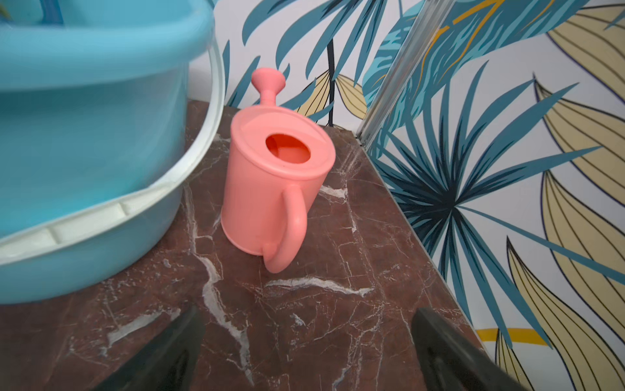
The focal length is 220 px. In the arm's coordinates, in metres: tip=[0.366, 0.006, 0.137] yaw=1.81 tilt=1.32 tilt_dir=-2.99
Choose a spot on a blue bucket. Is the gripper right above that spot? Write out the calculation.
Blue bucket: at (85, 135)
Where the gripper would land: (258, 381)
Error right in the picture ≈ -0.108 m
Error up in the picture ≈ 0.046 m
Picture right, in the arm's axes = (cos(yaw), sin(yaw)) = (cos(1.81), sin(1.81)) = (-0.237, 0.972)
Picture up, in the arm's axes = (-sin(yaw), cos(yaw)) = (-0.972, -0.237)
Move = error right × picture right + error up × picture up = -0.108 × (-0.237, 0.972) + 0.046 × (-0.972, -0.237) = (-0.019, -0.116) m
Goal = tip + move = (0.366, 0.006) + (-0.019, -0.116) = (0.347, -0.110) m
Length of the move = √((-0.019)² + (-0.116)²) = 0.118 m
Lined up (within 0.02 m)? 0.118 ≥ 0.02, so no
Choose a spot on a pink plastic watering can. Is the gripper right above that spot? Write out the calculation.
Pink plastic watering can: at (267, 182)
Where the gripper would land: (258, 381)
Error right in the picture ≈ -0.028 m, after correcting for the viewing angle (in raw pixels, the point is right of the landing spot)
Error up in the picture ≈ 0.095 m
Picture right, in the arm's axes = (cos(yaw), sin(yaw)) = (cos(1.81), sin(1.81)) = (-0.237, 0.972)
Picture up, in the arm's axes = (-sin(yaw), cos(yaw)) = (-0.972, -0.237)
Move = error right × picture right + error up × picture up = -0.028 × (-0.237, 0.972) + 0.095 × (-0.972, -0.237) = (-0.086, -0.050) m
Goal = tip + move = (0.366, 0.006) + (-0.086, -0.050) = (0.280, -0.044) m
Length of the move = √((-0.086)² + (-0.050)²) = 0.099 m
Lined up (within 0.02 m)? 0.099 ≥ 0.02, so no
